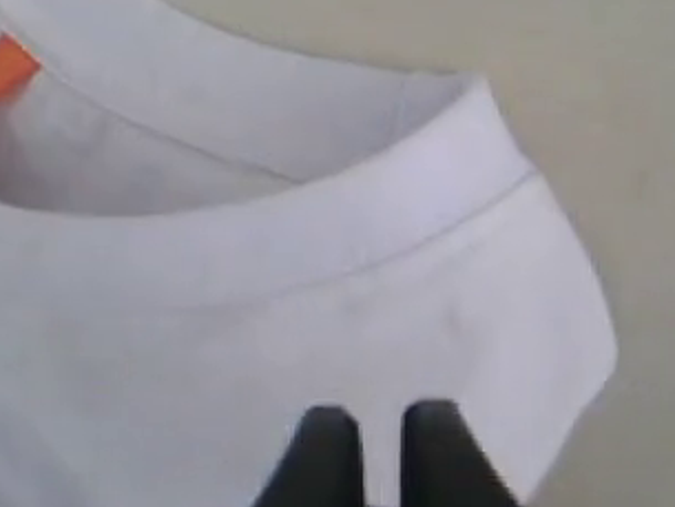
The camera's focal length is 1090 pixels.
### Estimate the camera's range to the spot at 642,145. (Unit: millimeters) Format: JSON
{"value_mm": 178}

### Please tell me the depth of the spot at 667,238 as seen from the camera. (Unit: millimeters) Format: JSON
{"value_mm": 176}

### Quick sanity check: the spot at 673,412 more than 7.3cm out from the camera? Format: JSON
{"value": true}

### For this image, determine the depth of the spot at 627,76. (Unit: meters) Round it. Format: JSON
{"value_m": 0.18}

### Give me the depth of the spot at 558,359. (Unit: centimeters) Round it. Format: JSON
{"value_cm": 18}

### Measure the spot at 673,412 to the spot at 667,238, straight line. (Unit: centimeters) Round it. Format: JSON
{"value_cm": 3}

